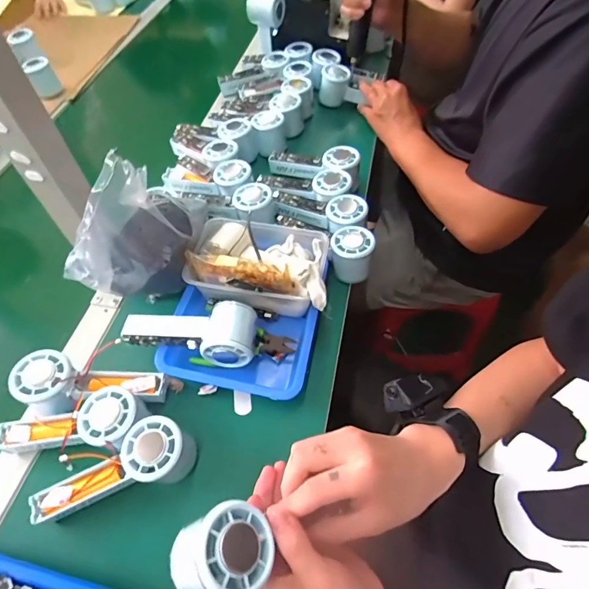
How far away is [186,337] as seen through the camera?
1.455 feet

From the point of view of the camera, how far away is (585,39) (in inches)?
16.32

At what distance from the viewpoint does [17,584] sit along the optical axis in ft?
1.10

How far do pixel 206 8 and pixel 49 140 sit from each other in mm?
1399

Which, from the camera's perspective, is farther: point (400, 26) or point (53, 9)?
point (53, 9)

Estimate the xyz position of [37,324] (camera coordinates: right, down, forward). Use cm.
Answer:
(-52.3, 6.2, 80.2)

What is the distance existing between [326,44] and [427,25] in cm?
20.4

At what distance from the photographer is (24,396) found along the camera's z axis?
0.40m

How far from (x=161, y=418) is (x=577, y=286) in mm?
426

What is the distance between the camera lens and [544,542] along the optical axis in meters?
0.31

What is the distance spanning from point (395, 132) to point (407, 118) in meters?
0.03

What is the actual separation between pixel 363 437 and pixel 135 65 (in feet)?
5.78

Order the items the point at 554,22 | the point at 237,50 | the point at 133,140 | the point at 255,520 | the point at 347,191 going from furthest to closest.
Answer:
the point at 133,140 > the point at 237,50 > the point at 347,191 > the point at 554,22 > the point at 255,520

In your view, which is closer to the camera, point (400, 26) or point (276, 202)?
point (276, 202)

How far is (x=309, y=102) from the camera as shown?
0.76 m

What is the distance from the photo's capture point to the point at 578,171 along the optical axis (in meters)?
0.58

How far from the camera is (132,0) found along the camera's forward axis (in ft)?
3.62

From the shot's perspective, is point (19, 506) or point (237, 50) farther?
point (237, 50)

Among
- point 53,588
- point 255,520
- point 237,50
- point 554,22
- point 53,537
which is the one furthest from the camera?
point 237,50

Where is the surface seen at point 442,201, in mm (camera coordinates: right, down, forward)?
(214, -135, 569)

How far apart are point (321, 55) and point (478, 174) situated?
1.472 feet

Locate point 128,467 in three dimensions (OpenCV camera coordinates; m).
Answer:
(-0.154, 0.161, 0.367)

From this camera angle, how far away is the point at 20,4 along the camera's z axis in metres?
1.88
